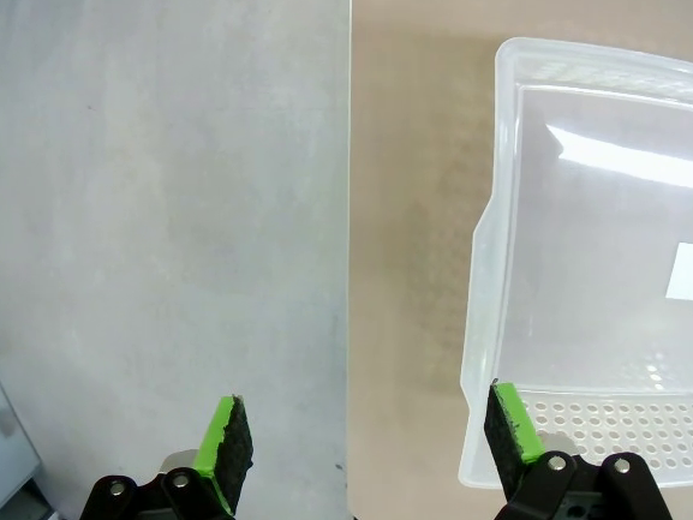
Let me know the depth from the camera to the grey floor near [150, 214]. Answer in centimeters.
140.3
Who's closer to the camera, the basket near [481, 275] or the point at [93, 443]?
basket near [481, 275]
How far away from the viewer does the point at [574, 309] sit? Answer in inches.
9.0
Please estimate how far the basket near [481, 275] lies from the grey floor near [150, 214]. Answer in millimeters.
1450
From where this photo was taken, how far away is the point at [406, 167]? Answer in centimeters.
22.9
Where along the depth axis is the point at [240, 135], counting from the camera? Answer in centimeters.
121.0
